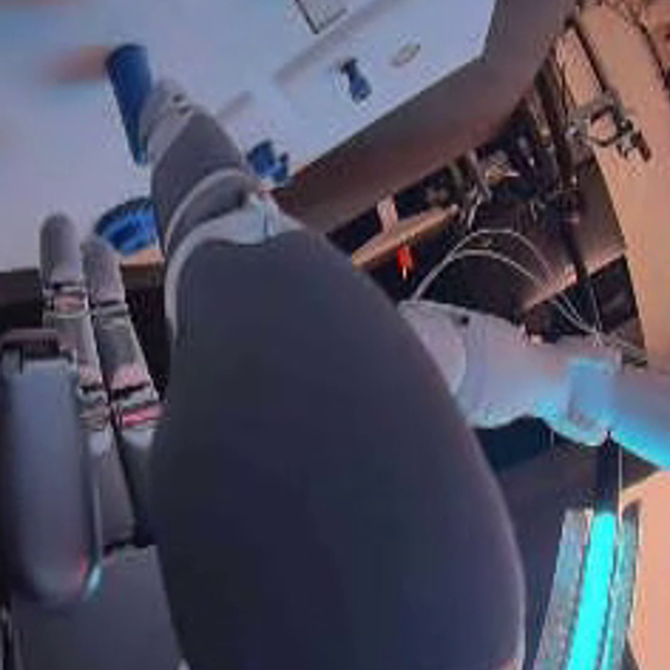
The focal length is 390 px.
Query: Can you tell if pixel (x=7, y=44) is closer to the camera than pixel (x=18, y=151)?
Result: yes
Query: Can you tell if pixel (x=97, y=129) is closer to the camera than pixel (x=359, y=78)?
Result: yes
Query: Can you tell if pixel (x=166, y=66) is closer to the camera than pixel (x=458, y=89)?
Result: yes
